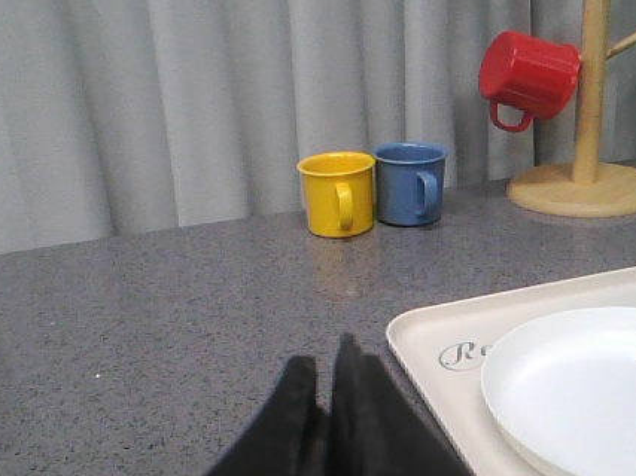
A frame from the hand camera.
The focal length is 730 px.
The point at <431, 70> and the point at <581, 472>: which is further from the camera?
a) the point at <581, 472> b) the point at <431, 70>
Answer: b) the point at <431, 70>
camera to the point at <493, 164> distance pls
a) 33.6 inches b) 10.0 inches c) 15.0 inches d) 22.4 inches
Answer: a) 33.6 inches
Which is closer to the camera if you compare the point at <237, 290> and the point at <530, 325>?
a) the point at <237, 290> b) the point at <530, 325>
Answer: b) the point at <530, 325>
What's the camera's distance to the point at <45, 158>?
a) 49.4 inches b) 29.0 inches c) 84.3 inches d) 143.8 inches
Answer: b) 29.0 inches
